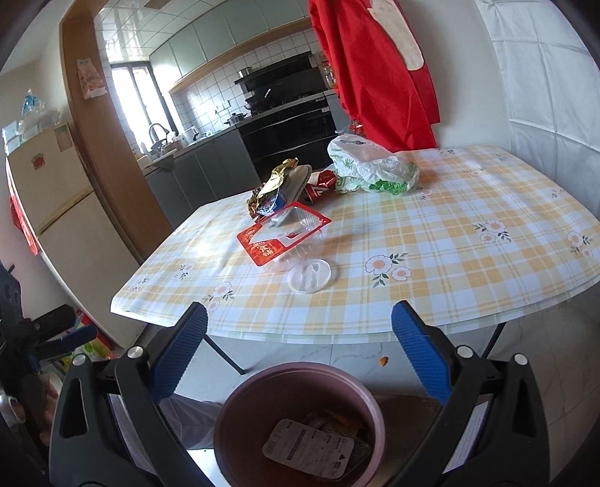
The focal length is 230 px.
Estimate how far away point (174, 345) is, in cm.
7.5
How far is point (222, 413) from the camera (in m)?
0.283
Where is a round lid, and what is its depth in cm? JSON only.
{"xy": [311, 276], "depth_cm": 34.0}
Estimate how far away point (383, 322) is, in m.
0.237
